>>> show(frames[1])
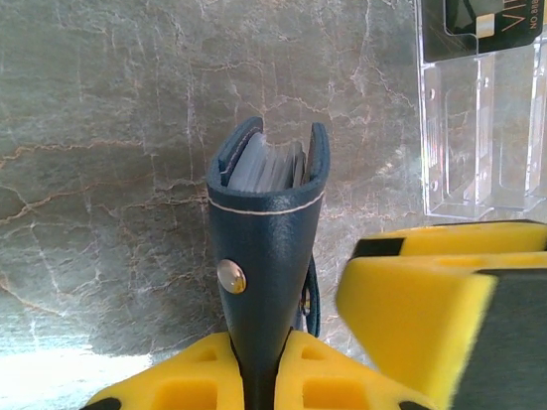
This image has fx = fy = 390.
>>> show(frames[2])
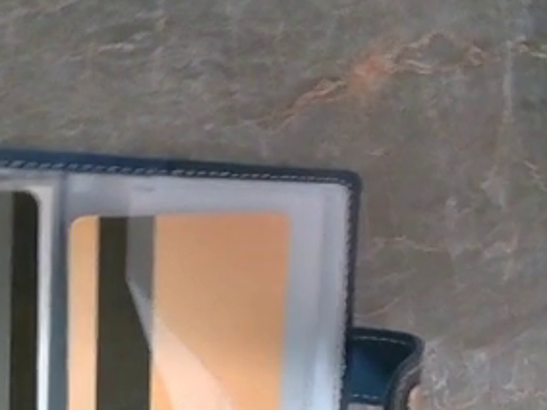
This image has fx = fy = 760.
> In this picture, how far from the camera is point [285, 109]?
7.4 in
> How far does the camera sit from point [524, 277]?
10.2 in
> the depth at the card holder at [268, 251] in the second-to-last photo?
2.6 in
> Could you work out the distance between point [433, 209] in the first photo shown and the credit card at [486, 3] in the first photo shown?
5.0 in
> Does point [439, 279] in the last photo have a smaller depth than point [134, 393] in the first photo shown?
nope
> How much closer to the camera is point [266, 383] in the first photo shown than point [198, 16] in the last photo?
3.7 in
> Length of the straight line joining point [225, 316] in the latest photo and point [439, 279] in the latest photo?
3.4 in
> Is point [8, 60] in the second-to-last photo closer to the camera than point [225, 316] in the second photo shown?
yep
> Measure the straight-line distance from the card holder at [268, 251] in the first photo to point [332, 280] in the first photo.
6.1 in
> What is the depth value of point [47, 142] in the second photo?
5.8 in
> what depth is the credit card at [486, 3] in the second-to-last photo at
8.4 in
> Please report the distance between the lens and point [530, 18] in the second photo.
9.8 in
